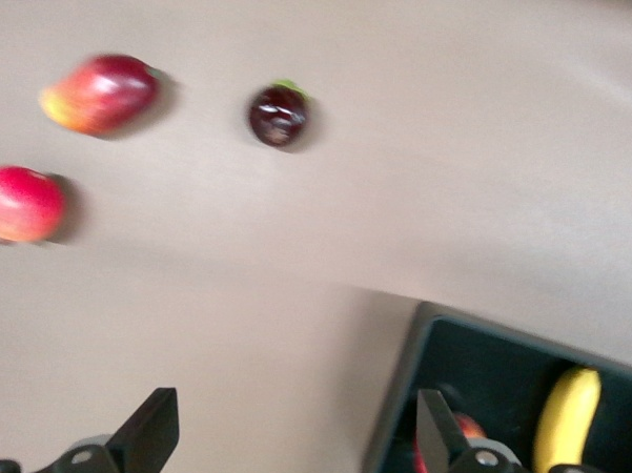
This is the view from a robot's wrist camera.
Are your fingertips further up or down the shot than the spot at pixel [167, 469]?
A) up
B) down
A) up

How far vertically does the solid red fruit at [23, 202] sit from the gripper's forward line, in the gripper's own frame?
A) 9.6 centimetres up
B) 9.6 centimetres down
A) 9.6 centimetres up

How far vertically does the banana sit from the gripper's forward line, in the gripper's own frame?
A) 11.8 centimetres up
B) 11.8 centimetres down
B) 11.8 centimetres down

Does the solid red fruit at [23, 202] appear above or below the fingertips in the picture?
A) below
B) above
B) above

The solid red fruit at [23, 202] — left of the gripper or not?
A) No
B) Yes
B) Yes

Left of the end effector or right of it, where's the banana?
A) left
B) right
B) right

